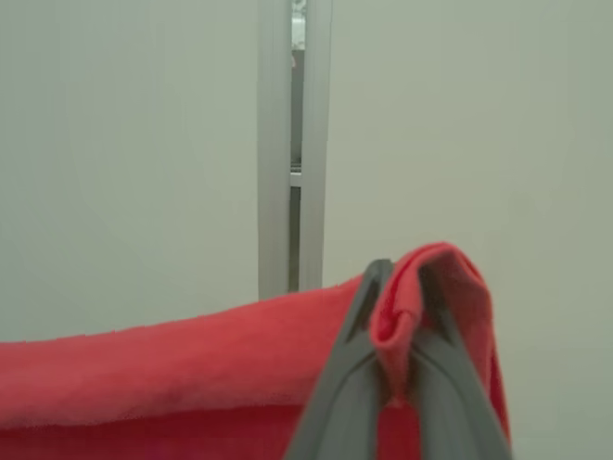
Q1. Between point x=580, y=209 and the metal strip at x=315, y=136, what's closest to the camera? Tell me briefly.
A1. Of point x=580, y=209 and the metal strip at x=315, y=136, the shallower in depth is point x=580, y=209.

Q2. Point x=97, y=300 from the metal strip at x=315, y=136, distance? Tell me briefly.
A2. The actual distance between point x=97, y=300 and the metal strip at x=315, y=136 is close to 40.6cm.

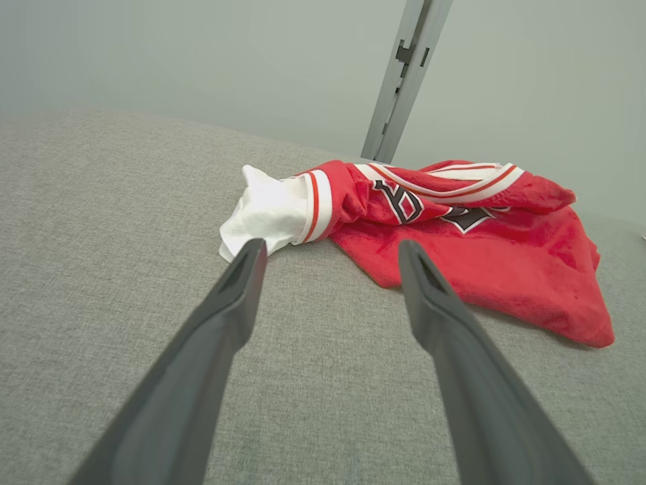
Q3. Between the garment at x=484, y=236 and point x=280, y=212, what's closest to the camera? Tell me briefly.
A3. Of the garment at x=484, y=236 and point x=280, y=212, the shallower in depth is point x=280, y=212.

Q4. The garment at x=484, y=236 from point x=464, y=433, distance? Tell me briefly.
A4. The actual distance between the garment at x=484, y=236 and point x=464, y=433 is close to 26.1cm.

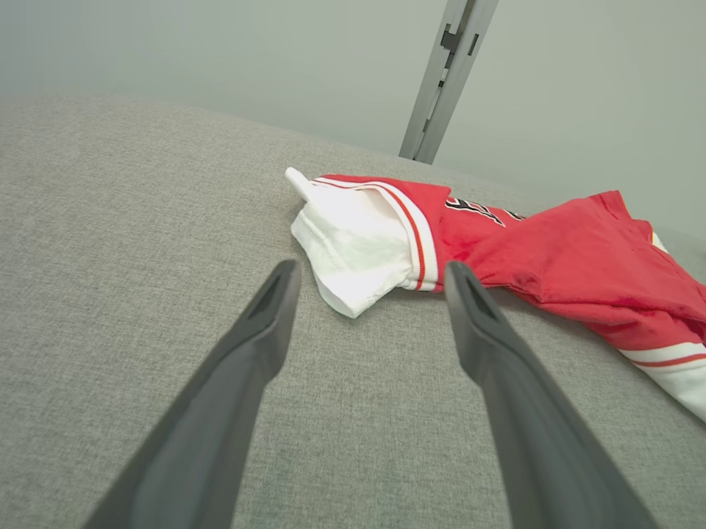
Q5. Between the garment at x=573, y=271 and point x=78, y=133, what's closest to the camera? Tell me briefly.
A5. Of the garment at x=573, y=271 and point x=78, y=133, the shallower in depth is the garment at x=573, y=271.

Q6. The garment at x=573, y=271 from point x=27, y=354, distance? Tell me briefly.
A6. The actual distance between the garment at x=573, y=271 and point x=27, y=354 is close to 33.1cm.

